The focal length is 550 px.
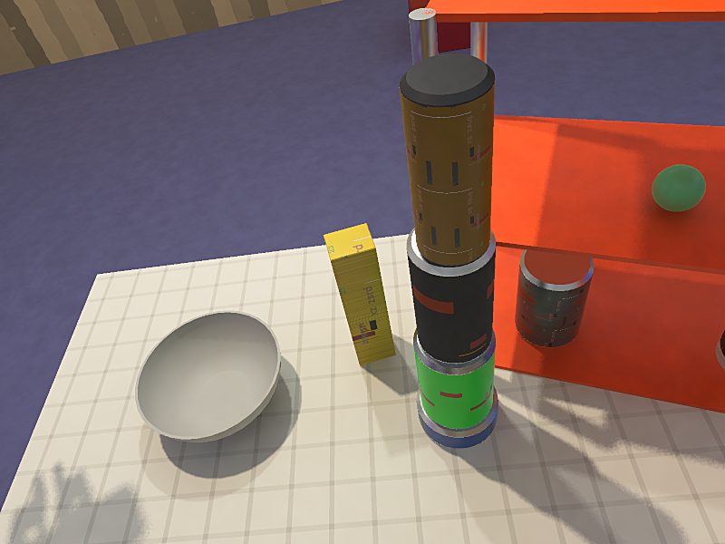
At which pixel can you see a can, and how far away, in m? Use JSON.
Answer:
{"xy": [453, 304], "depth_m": 0.410}

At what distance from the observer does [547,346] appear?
0.625 m

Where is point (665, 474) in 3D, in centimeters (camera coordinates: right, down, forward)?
(29.1, 19.4, 52.5)

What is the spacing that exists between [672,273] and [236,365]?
55.3 cm

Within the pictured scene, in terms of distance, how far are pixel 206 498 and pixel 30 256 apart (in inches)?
72.39

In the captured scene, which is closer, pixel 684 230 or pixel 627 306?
pixel 684 230

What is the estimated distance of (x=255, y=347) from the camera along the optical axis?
0.674m

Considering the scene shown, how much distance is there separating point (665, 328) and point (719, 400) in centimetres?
9.5

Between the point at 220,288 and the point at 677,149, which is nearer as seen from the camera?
the point at 677,149

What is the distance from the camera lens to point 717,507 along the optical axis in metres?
0.500

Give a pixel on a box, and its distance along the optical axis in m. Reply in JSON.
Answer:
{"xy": [362, 292], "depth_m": 0.567}

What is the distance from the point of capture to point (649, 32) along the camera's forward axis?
245.9 cm

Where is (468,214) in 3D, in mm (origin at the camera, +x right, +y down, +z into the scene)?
(68, -37, 347)

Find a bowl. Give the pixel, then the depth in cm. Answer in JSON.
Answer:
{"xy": [208, 376], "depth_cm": 67.6}

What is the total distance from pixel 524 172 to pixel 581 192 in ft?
0.193

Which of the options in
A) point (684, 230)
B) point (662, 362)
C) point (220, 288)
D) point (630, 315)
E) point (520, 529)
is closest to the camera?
point (684, 230)

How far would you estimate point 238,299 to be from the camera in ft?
2.501

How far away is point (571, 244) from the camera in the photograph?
0.468 meters

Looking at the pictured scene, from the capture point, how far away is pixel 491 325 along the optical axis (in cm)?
46.1

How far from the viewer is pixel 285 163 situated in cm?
219.5
